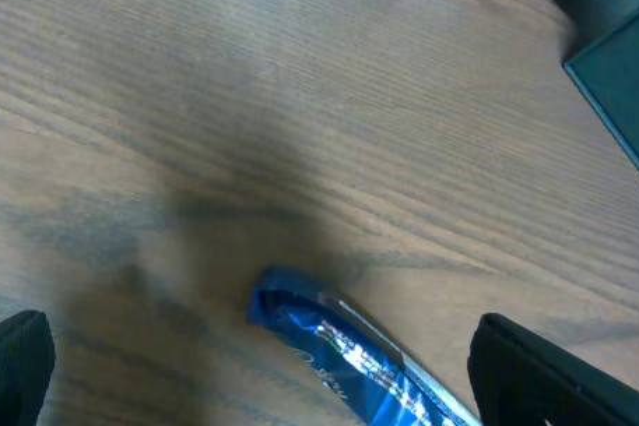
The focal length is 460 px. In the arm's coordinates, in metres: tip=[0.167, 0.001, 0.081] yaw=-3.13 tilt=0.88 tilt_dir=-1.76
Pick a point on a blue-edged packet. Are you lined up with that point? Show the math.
Blue-edged packet: at (368, 370)
Where the gripper would land if lowered straight down: (195, 350)
Offset right in the image ≈ 0.068 m
Offset up in the image ≈ -0.007 m
Image right, in the arm's axes = (cos(yaw), sin(yaw)) = (cos(-3.13), sin(-3.13)) = (-1.000, -0.012)
Image up, in the arm's axes = (-sin(yaw), cos(yaw)) = (0.012, -1.000)
Move = offset right · image right + offset up · image up = 0.068 · (-1.000, -0.012) + (-0.007) · (0.012, -1.000) = (-0.068, 0.006) m
New position = tip + move = (0.167, 0.001) + (-0.068, 0.006) = (0.099, 0.007) m
Distance to move = √((-0.068)² + 0.006²) = 0.068 m
Lined up (within 0.02 m)? 0.068 ≥ 0.02, so no
